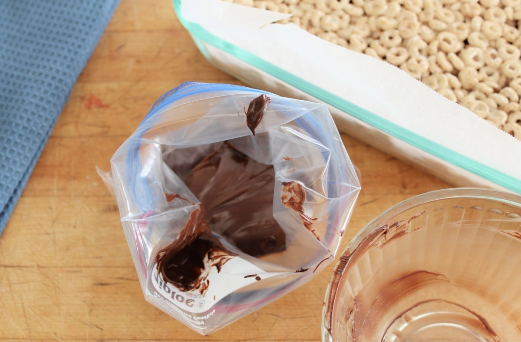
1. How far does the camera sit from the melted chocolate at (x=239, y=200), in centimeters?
39.5
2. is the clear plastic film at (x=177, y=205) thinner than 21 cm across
yes
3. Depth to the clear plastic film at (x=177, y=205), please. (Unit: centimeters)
38.0
